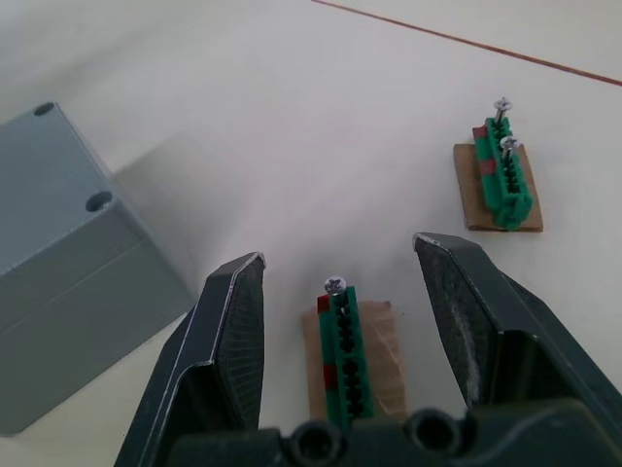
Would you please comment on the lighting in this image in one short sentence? The lighting is soft and somewhat dim, with gentle shadows on the pale surface.
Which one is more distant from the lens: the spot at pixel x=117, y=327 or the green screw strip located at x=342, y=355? The spot at pixel x=117, y=327
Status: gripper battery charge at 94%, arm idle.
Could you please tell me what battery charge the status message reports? 94%
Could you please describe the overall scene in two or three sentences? Two dark gripper fingers reach over a pale surface, on either side of a narrow green strip with red marks and a screw standing in it, resting on a piece of brown cardboard. A similar green piece with two screws sits on another brown piece at the upper right. A grey box with dark round holes in its top is at the left, and a thin reddish line crosses the upper right corner.
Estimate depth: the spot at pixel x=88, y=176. 10.5 centimetres
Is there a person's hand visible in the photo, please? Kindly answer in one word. No
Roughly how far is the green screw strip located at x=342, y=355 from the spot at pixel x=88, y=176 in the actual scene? 8.4 centimetres
